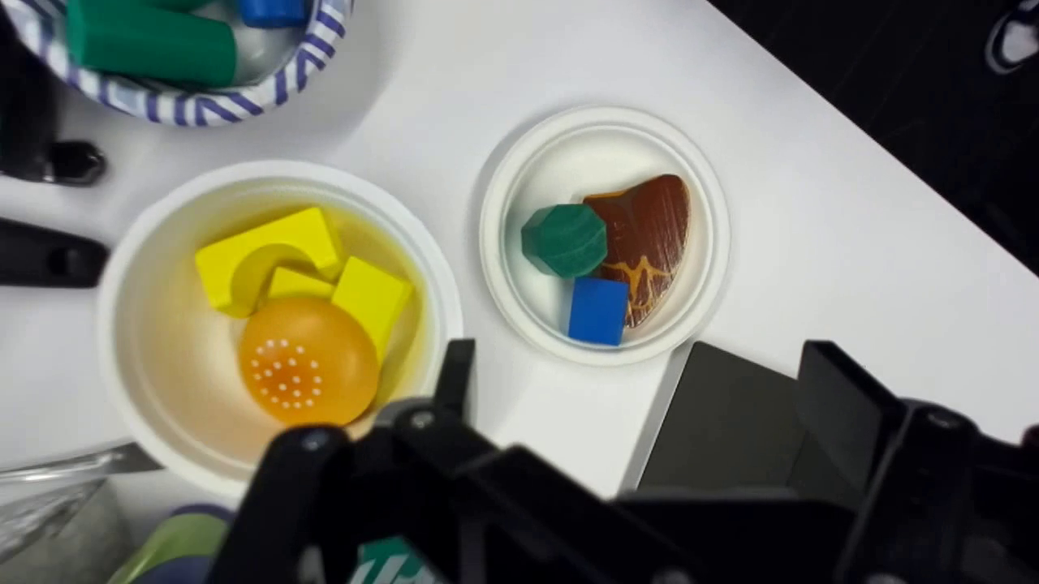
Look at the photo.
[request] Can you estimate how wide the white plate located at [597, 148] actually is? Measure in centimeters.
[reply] around 15.2 centimetres
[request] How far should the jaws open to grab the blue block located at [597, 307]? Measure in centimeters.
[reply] around 3.2 centimetres
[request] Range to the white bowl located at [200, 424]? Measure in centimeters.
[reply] around 26.7 centimetres
